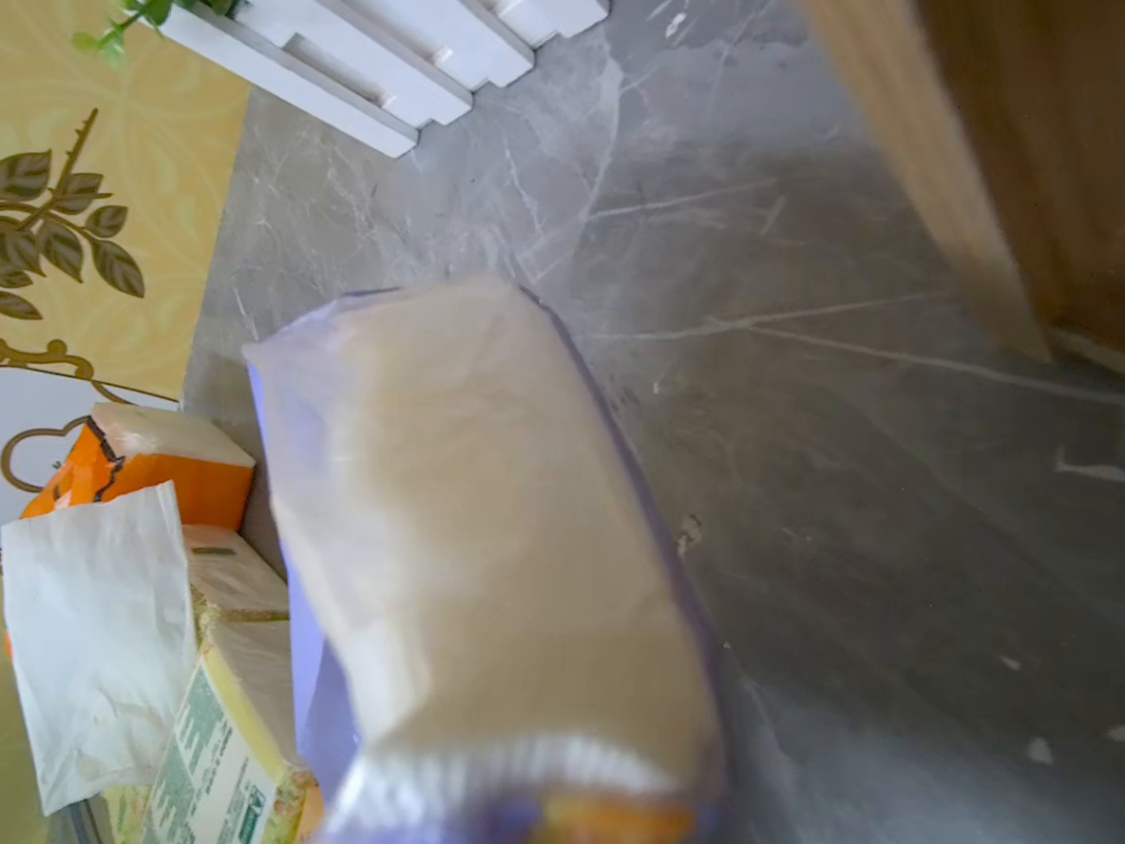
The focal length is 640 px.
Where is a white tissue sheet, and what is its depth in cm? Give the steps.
Location: (90, 564)
Edge pixels: (14, 667), (193, 631)
Size in pixels = √((193 - 14)² + (667 - 631)²) = 183 px
Actual size ≈ 8.0 cm
Distance from the camera = focal length × actual size / size in pixels = 640 × 8.0 / 183 = 28.0 cm
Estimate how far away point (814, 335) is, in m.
0.154
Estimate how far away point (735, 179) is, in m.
0.173
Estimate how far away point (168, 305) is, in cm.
50.3
